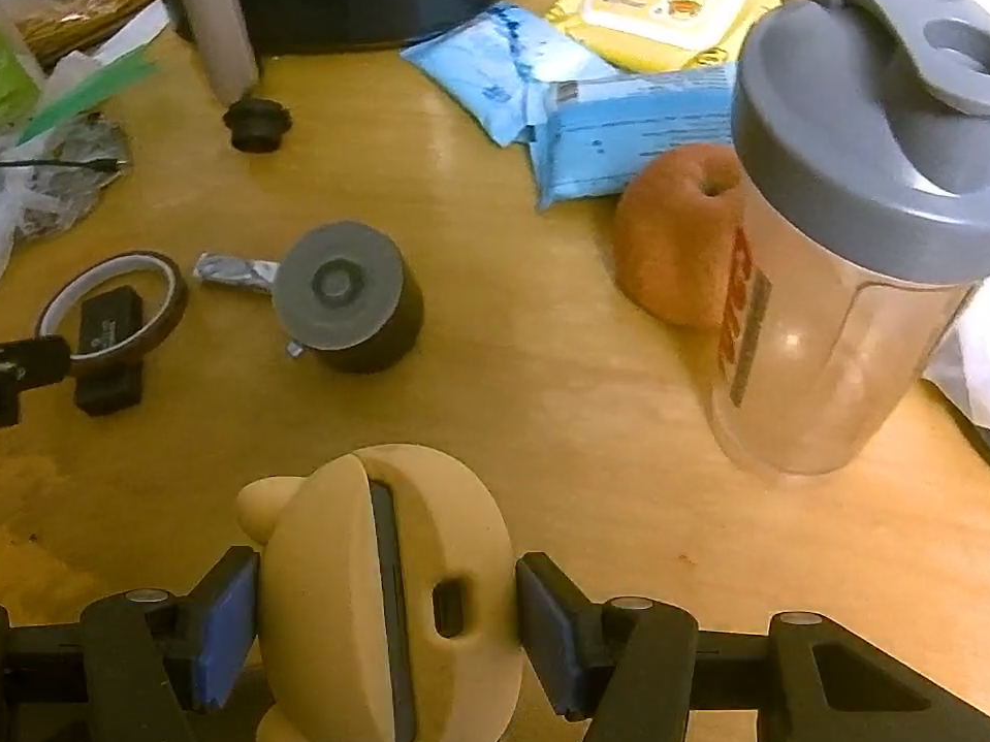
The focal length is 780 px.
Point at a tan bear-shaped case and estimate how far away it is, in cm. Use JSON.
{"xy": [389, 593], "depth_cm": 12.0}
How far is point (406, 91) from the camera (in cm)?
44.4
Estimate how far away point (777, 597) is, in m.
0.258
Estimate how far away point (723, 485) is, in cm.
28.5
